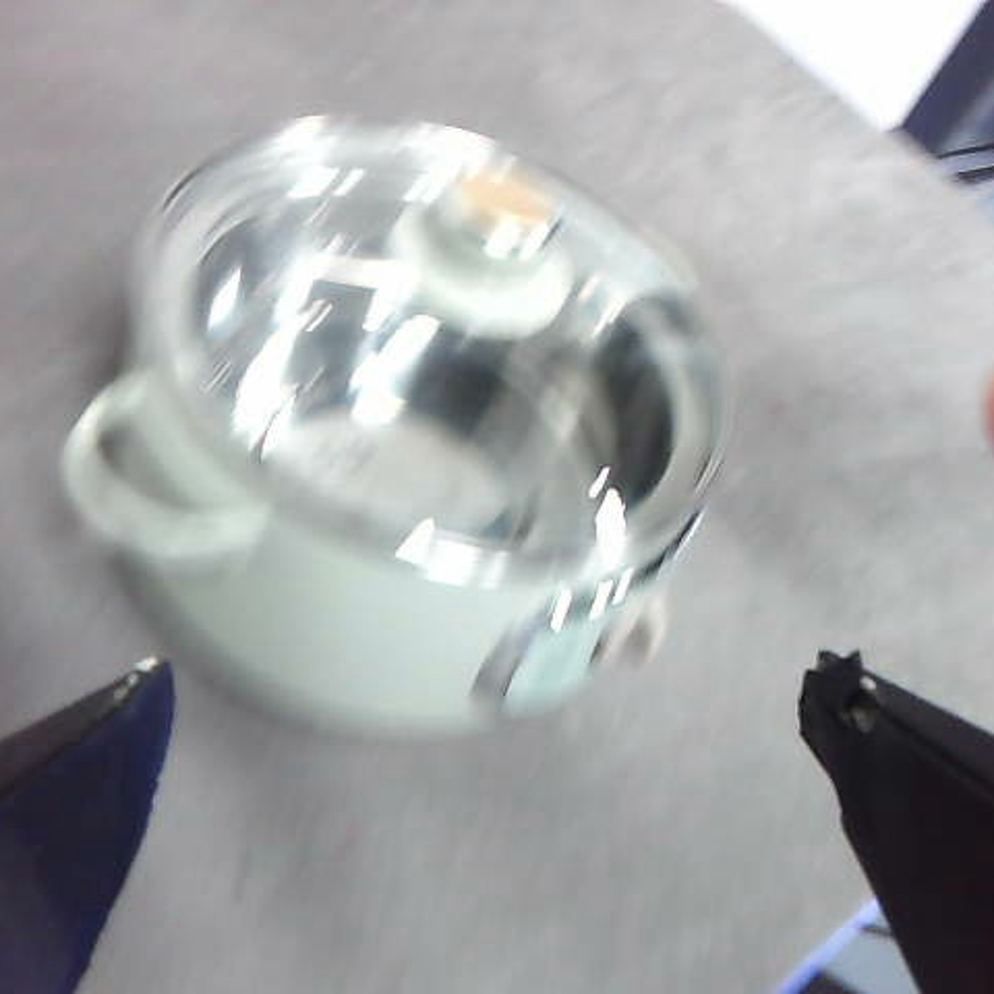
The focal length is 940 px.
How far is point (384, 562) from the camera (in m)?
0.298
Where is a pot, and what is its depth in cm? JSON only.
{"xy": [377, 562], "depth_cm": 29.8}
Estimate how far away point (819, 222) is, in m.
0.824
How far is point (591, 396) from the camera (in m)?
0.467
